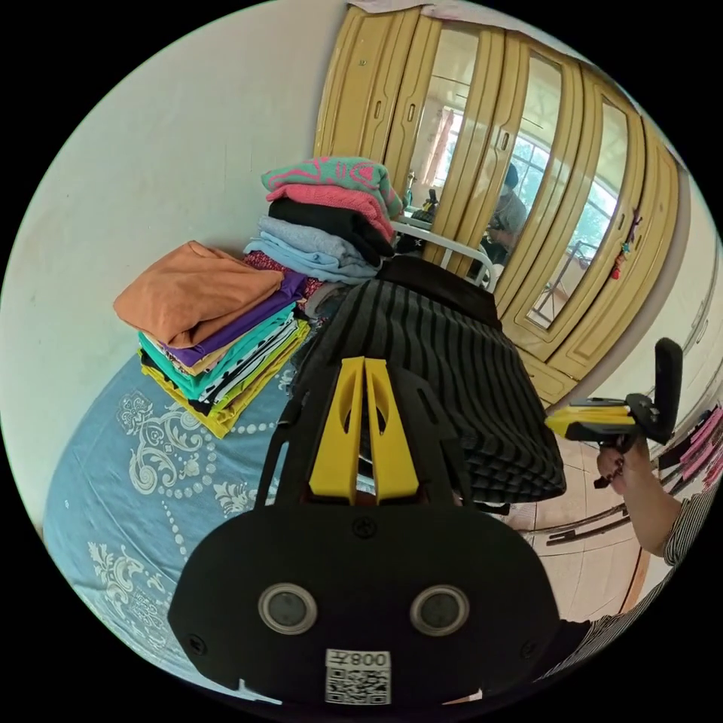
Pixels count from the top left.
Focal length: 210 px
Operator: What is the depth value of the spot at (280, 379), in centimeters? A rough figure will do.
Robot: 55
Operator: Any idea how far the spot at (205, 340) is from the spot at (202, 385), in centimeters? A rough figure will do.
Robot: 10
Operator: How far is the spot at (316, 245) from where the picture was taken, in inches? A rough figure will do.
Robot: 22
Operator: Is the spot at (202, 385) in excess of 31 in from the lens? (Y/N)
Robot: N
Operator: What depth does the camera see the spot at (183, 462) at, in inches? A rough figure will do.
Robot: 14
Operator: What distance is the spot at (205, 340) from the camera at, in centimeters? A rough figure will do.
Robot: 33
